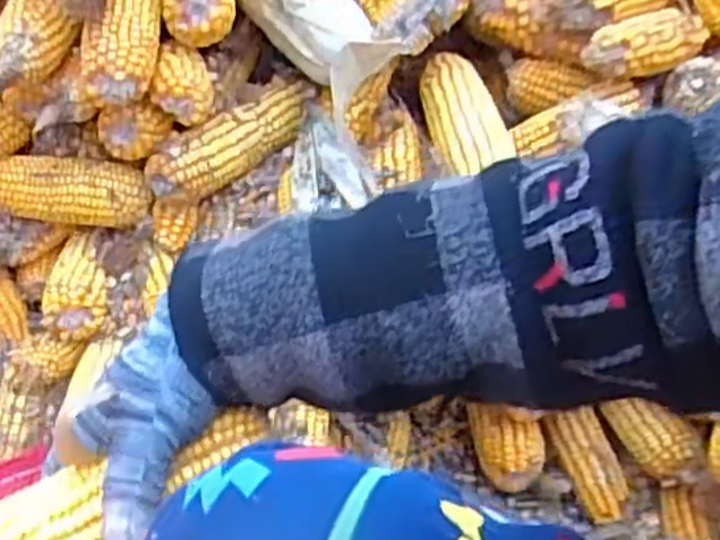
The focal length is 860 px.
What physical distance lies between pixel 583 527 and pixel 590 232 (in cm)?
54.3

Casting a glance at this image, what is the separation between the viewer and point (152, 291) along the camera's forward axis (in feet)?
2.222

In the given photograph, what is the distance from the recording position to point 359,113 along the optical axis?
70.7cm

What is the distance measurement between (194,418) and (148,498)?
3.9cm

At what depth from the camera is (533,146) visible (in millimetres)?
730

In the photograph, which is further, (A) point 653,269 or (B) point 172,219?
(B) point 172,219

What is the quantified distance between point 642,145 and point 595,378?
0.302ft

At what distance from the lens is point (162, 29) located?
629 millimetres

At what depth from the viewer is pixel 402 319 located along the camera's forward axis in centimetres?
36.3

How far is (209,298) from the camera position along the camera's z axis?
1.192ft

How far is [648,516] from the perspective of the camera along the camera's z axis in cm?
80.3

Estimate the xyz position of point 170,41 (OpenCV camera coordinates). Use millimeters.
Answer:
(-143, -173, 633)

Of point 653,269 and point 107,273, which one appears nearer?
point 653,269

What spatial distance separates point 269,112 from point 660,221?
0.429 m

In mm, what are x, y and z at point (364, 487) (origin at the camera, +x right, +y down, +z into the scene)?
(0, 69, 276)

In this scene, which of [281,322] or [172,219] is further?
[172,219]

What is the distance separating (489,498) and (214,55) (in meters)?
0.473

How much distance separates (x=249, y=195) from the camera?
2.287 ft

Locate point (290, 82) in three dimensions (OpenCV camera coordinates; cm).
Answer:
(-6.0, -15.5, 71.6)

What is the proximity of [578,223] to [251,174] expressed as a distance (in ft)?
1.297

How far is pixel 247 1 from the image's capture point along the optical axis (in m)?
0.663
